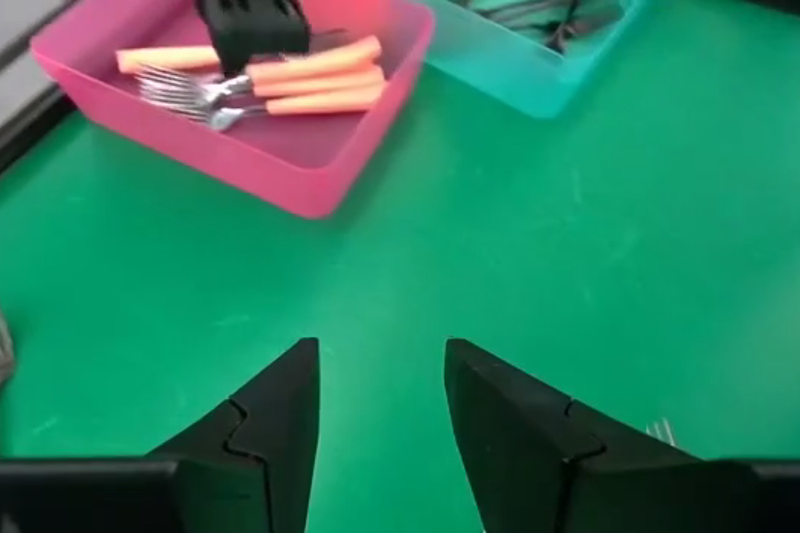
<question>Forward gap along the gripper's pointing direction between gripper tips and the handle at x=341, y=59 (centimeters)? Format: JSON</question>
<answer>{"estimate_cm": 34.8}</answer>
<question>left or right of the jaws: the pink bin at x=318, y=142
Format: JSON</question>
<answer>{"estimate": "left"}</answer>
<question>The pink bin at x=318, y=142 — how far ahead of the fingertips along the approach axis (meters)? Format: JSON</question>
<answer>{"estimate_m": 0.314}</answer>
